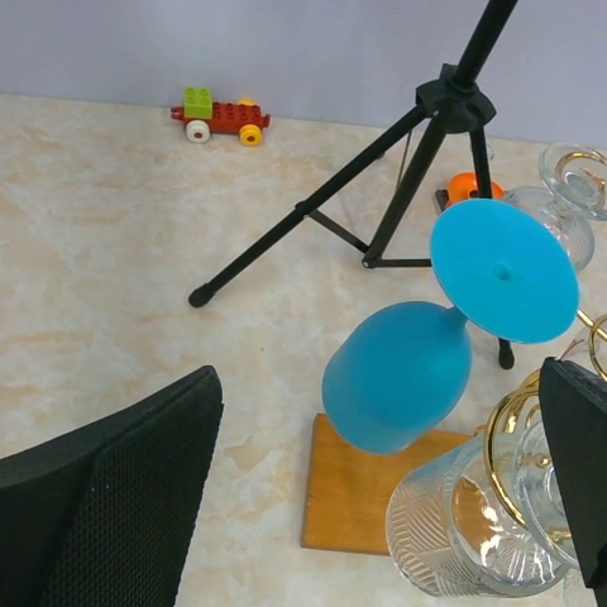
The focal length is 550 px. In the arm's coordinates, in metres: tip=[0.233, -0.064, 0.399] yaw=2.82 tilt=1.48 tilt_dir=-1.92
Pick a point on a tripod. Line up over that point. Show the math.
Tripod: at (454, 104)
Where the gripper would land: (248, 579)
Error right in the picture ≈ 0.090 m
Error up in the picture ≈ 0.307 m
Picture right, in the arm's axes = (cos(yaw), sin(yaw)) = (cos(2.82), sin(2.82)) = (-0.949, 0.316)
Picture up, in the arm's axes = (-sin(yaw), cos(yaw)) = (-0.316, -0.949)
Move = error right × picture right + error up × picture up = 0.090 × (-0.949, 0.316) + 0.307 × (-0.316, -0.949) = (-0.182, -0.263) m
Target = tip + move = (0.233, -0.064) + (-0.182, -0.263) = (0.051, -0.327) m
Distance to move = √((-0.182)² + (-0.263)²) = 0.320 m
Already lined up (within 0.02 m)? 0.320 ≥ 0.02, so no
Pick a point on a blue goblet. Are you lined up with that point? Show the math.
Blue goblet: at (398, 369)
Where the gripper would land: (248, 579)
Error right in the picture ≈ 0.046 m
Error up in the picture ≈ 0.072 m
Picture right, in the arm's axes = (cos(yaw), sin(yaw)) = (cos(2.82), sin(2.82)) = (-0.949, 0.316)
Picture up, in the arm's axes = (-sin(yaw), cos(yaw)) = (-0.316, -0.949)
Move = error right × picture right + error up × picture up = 0.046 × (-0.949, 0.316) + 0.072 × (-0.316, -0.949) = (-0.066, -0.054) m
Target = tip + move = (0.233, -0.064) + (-0.066, -0.054) = (0.167, -0.118) m
Distance to move = √((-0.066)² + (-0.054)²) = 0.085 m
Lined up (within 0.02 m)? 0.085 ≥ 0.02, so no
